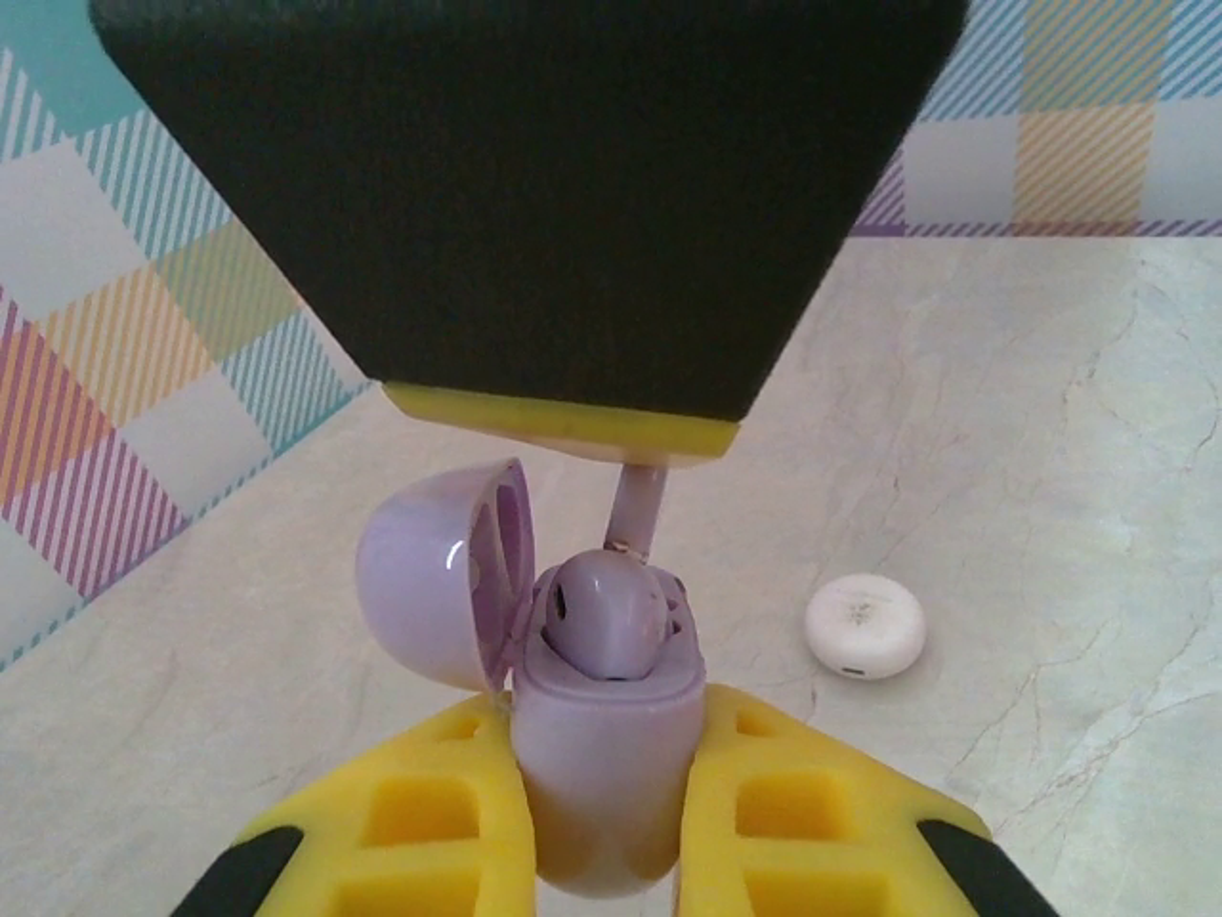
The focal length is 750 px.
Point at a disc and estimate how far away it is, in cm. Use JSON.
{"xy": [863, 623], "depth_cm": 31.1}
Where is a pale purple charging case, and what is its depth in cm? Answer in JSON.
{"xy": [602, 747], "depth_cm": 6.8}
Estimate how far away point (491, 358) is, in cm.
6.4
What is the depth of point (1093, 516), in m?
0.35
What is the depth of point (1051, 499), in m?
0.36
